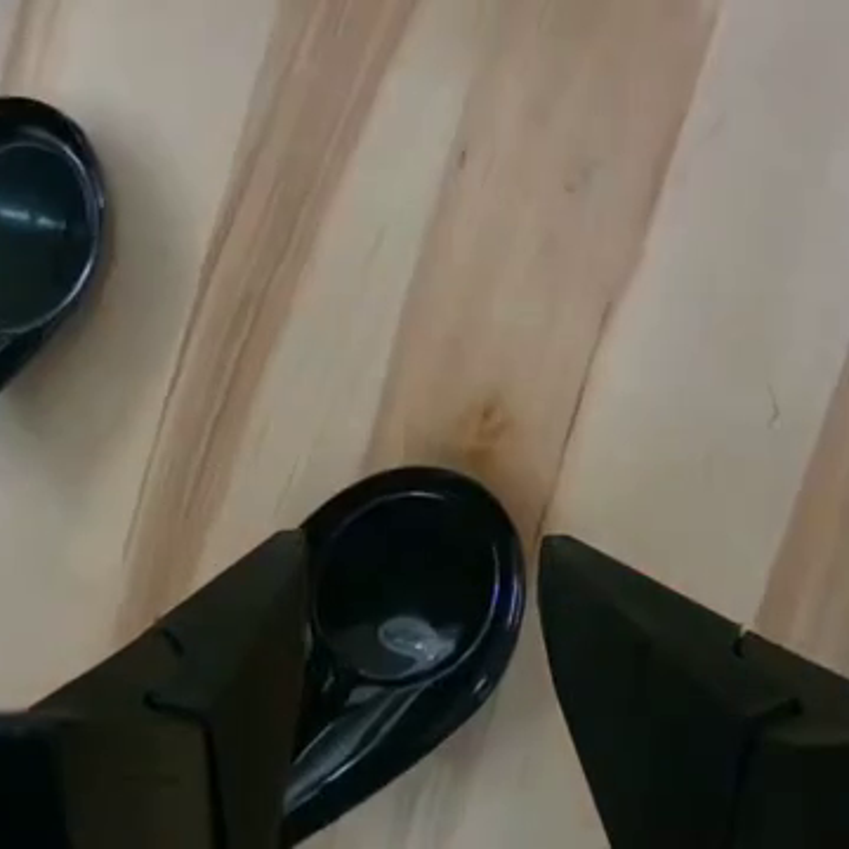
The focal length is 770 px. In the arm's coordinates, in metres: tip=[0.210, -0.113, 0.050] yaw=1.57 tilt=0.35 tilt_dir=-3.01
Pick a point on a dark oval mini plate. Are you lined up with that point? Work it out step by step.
Dark oval mini plate: pixel (413, 545)
Spot straight below the gripper: (418, 527)
Offset right in the image: about -0.001 m
Offset up in the image: about -0.004 m
Image right, in the arm's axes = (cos(yaw), sin(yaw)) = (cos(1.57), sin(1.57)) = (0.001, 1.000)
Image up, in the arm's axes = (-sin(yaw), cos(yaw)) = (-1.000, 0.001)
Move = offset right * image right + offset up * image up = -0.001 * (0.001, 1.000) + (-0.004) * (-1.000, 0.001) = (0.004, -0.001) m
New position = tip + move = (0.210, -0.113) + (0.004, -0.001) = (0.214, -0.114) m
Distance to move = sqrt(0.004^2 + (-0.001)^2) = 0.004 m
Lined up (within 0.02 m)? 0.004 < 0.02, so yes
